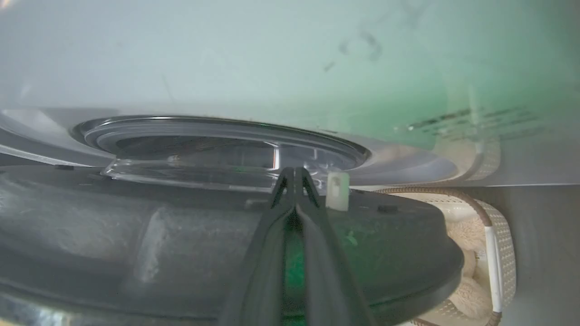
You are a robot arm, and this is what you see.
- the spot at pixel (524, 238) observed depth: 371 millimetres
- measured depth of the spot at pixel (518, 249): 374 millimetres
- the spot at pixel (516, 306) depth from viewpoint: 372 millimetres
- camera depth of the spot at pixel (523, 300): 366 millimetres
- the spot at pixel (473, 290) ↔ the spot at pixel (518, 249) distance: 113 millimetres
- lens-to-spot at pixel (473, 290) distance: 364 millimetres
